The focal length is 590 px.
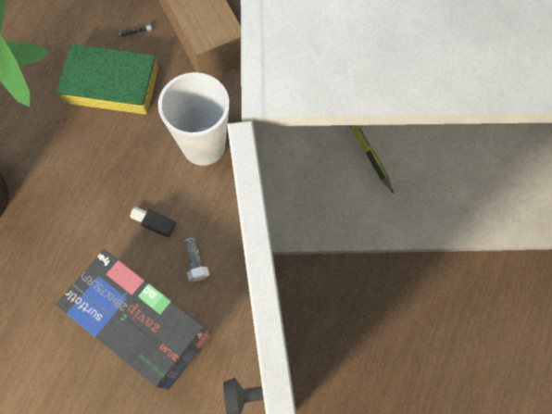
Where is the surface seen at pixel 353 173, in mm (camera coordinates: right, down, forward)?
(85, -36, 645)

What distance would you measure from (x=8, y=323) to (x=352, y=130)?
1.356 feet

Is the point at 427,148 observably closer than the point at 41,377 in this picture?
No

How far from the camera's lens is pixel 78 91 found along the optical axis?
0.654m

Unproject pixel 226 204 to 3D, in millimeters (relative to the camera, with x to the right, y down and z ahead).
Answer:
(-54, -3, 644)

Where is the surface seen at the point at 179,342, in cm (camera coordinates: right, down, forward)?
(-8.6, 12.0, 52.4)

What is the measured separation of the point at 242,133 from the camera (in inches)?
12.75

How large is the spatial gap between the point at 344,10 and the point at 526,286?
1.324ft

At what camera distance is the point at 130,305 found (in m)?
0.534

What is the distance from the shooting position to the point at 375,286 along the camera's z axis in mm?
617

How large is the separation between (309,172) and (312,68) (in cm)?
31.0

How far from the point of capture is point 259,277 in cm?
29.8

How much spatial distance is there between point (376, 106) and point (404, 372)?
13.74 inches

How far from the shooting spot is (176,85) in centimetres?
58.7

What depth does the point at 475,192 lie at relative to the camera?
64.1 cm

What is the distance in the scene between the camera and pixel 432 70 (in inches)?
13.33

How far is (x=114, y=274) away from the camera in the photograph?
542 mm

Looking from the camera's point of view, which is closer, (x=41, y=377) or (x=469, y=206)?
(x=41, y=377)

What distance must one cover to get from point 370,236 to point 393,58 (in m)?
0.307

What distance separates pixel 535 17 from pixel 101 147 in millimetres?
471
